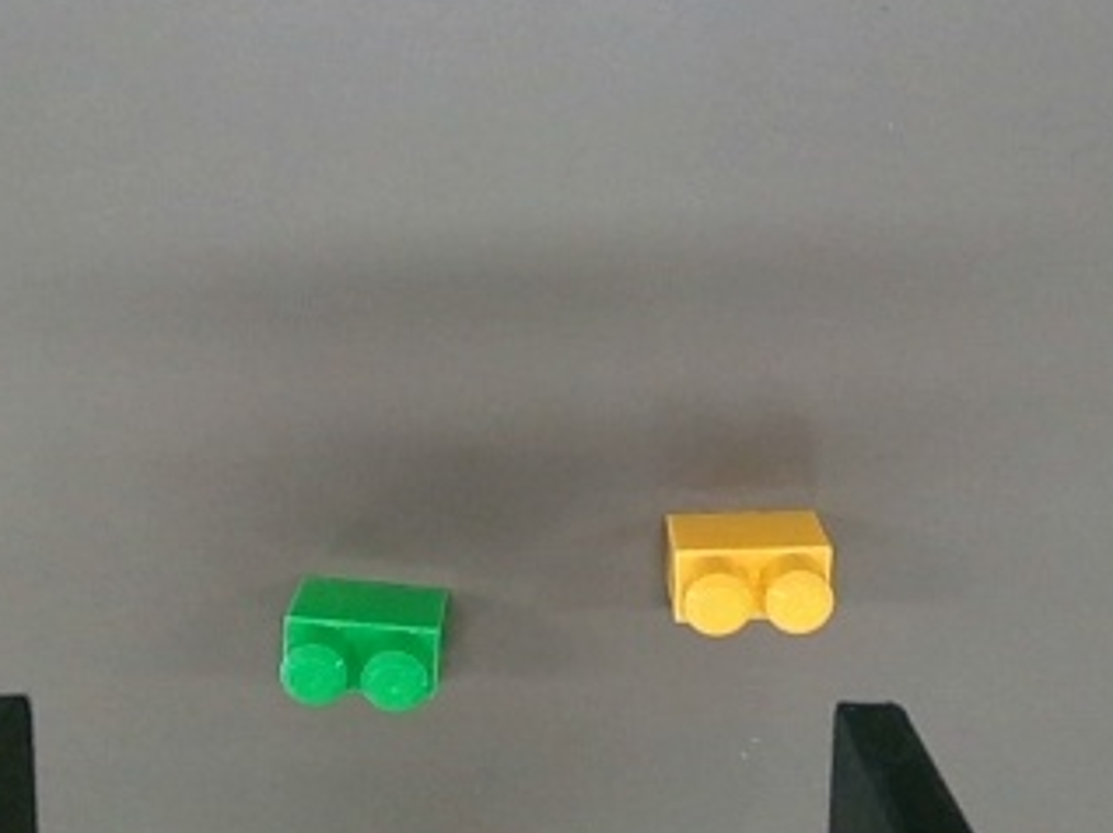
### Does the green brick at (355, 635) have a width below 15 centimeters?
Yes.

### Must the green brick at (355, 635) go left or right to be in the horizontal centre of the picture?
right

